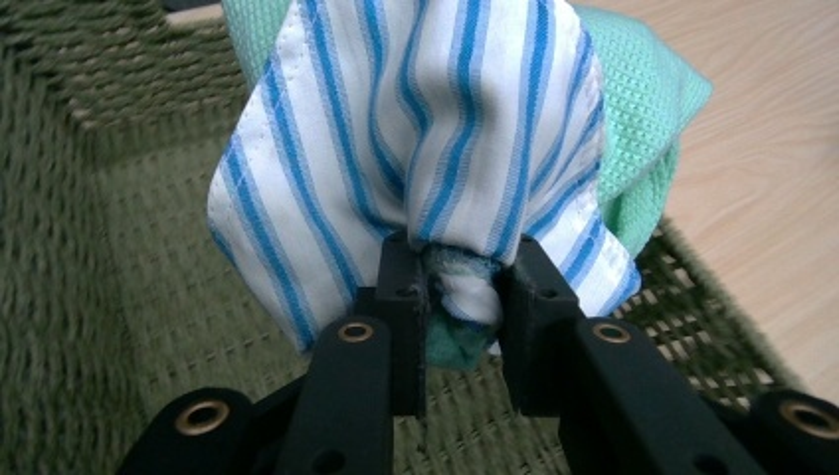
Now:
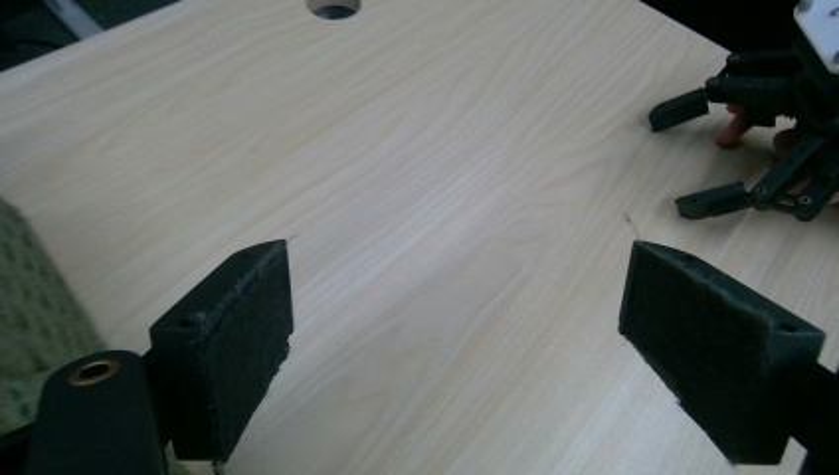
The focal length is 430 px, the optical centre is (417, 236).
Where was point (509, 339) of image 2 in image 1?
[743, 233]
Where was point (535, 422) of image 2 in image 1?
[758, 289]
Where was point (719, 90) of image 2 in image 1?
out of view
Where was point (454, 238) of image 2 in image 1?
[704, 157]
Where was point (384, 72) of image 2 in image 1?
[655, 30]
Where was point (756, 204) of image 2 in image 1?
out of view
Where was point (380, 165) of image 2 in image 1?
hidden
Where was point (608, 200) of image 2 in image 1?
[834, 167]
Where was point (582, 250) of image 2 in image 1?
[807, 194]
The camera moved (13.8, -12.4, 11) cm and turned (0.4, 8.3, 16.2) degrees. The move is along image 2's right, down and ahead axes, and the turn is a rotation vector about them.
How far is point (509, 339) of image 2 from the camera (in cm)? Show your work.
Match in image 1: (743, 233)
Lens distortion: small
With the camera's turn undone = (743, 233) rotated by (-0.4, -8.3, -16.2) degrees = (643, 162)
Parallax in y = 162 − 339 = -177 px
Pixels from centre = 162 − 236 = -74 px
Depth = (focal length × move down − pixels from centre × move ahead) / parallax = (430 × (-12.4) − (-74) × 11) / (-177) = (-5332 − (-814)) / (-177) = -4518 / (-177) = 25.5 cm
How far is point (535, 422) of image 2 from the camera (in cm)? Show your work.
Match in image 1: (758, 289)
Lens distortion: small
With the camera's turn undone = (758, 289) rotated by (-0.4, -8.3, -16.2) degrees = (668, 207)
Parallax in y = 207 − 422 = -215 px
Pixels from centre = 207 − 236 = -29 px
Depth = (focal length × move down − pixels from centre × move ahead) / parallax = (430 × (-12.4) − (-29) × 11) / (-215) = (-5332 − (-319)) / (-215) = -5013 / (-215) = 23.3 cm
